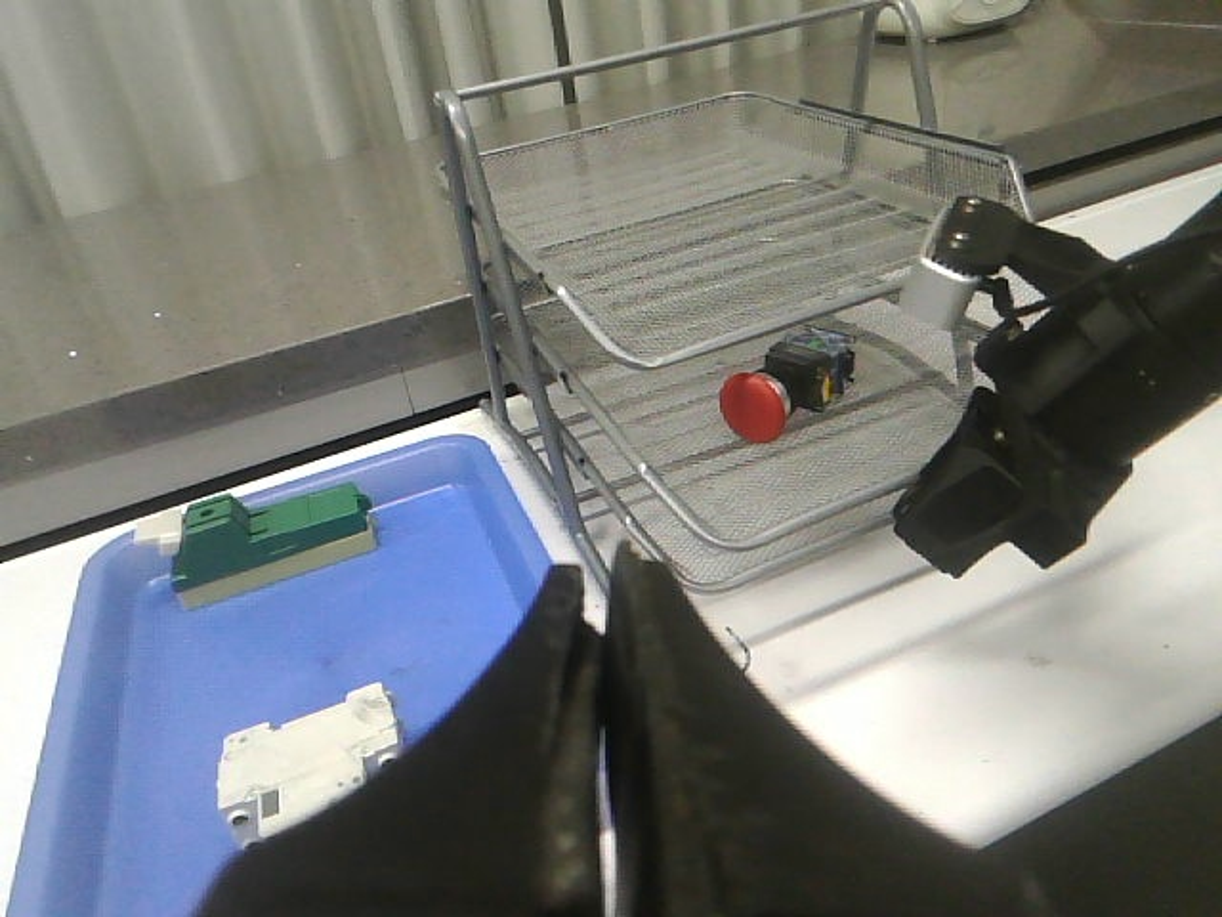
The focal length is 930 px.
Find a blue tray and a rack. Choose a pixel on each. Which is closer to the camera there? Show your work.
Blue tray: pixel (128, 839), depth ≈ 43.1 cm
Rack: pixel (694, 230), depth ≈ 59.7 cm
Depths: 43.1 < 59.7
Closer to the camera: blue tray
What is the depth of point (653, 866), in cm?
7.1
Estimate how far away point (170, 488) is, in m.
0.70
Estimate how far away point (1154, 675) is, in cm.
42.3
